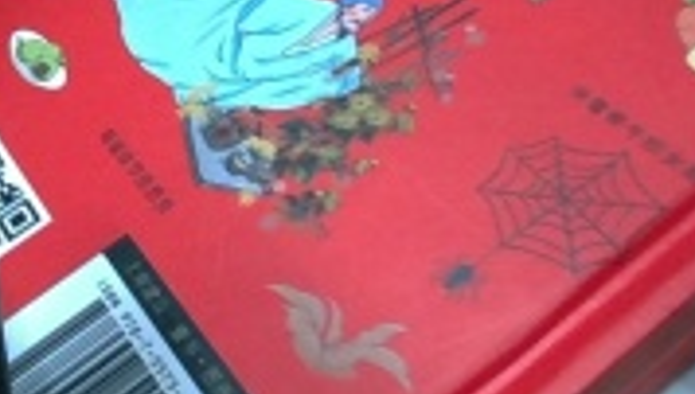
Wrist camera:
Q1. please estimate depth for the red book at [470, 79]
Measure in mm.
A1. Approx. 115 mm

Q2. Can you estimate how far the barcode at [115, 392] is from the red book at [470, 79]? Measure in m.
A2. Approx. 0.061 m

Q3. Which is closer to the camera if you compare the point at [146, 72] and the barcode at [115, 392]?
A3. The barcode at [115, 392]

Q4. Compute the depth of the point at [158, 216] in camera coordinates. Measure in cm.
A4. Approx. 11.2 cm

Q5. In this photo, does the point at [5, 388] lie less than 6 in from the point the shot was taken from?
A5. Yes

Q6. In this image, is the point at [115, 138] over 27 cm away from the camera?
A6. No

